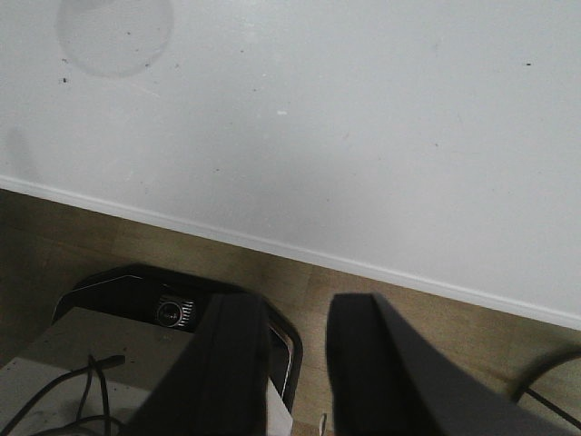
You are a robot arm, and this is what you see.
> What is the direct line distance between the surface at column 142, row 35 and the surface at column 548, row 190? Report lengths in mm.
~332 millimetres
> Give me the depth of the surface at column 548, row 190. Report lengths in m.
Roughly 0.334 metres.
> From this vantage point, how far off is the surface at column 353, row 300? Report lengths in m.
0.105 metres.
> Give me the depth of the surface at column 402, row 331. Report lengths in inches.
3.5 inches from the camera.
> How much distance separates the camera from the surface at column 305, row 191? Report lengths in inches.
Somewhere near 13.4 inches.
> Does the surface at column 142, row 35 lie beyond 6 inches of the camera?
yes
